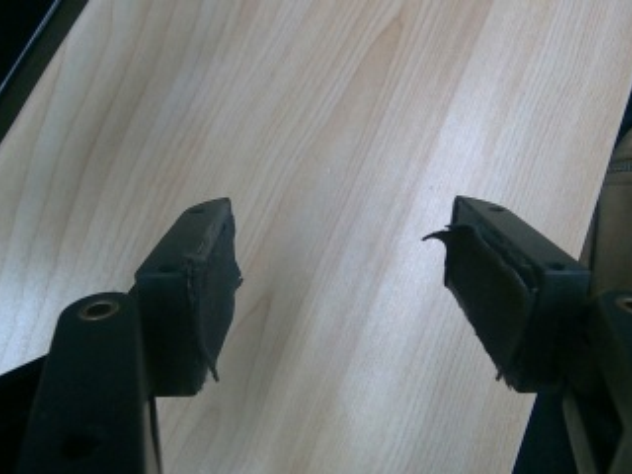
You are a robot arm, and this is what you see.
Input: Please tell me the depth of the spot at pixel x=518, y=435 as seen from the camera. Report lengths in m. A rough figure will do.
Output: About 0.18 m
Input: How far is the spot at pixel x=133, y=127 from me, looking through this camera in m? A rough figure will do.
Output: About 0.18 m
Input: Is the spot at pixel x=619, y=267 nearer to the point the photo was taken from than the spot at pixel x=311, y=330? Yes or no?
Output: No
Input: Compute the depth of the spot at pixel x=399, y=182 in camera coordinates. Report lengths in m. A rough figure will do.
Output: About 0.19 m
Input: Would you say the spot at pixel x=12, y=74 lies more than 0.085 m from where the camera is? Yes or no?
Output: Yes
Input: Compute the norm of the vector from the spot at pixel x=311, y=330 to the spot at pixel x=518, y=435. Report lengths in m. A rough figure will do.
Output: About 0.10 m
